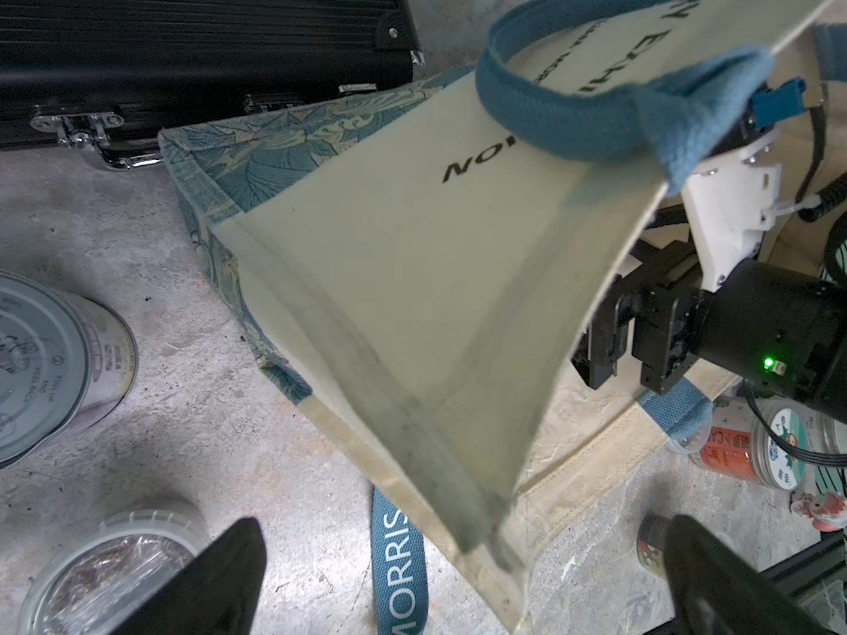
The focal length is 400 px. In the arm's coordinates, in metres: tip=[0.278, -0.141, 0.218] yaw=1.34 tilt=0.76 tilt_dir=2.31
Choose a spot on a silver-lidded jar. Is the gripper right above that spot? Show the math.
Silver-lidded jar: at (15, 353)
Going straight down, the gripper lands at: (321, 418)
Offset right in the picture ≈ -0.127 m
Offset up in the picture ≈ 0.040 m
Picture right, in the arm's axes = (cos(yaw), sin(yaw)) = (cos(1.34), sin(1.34)) = (0.229, 0.973)
Picture up, in the arm's axes = (-sin(yaw), cos(yaw)) = (-0.973, 0.229)
Move = offset right · picture right + offset up · picture up = -0.127 · (0.229, 0.973) + 0.040 · (-0.973, 0.229) = (-0.068, -0.114) m
New position = tip + move = (0.278, -0.141) + (-0.068, -0.114) = (0.210, -0.255) m
Length of the move = √((-0.068)² + (-0.114)²) = 0.133 m
Lined up (within 0.02 m)? 0.133 ≥ 0.02, so no
